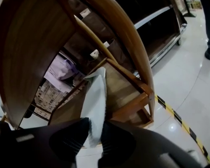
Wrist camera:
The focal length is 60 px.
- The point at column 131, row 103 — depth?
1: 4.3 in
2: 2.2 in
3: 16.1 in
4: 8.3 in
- 1
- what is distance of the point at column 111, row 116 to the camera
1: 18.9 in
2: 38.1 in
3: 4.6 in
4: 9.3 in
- 3
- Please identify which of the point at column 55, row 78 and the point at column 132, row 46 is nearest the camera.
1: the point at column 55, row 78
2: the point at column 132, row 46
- 2
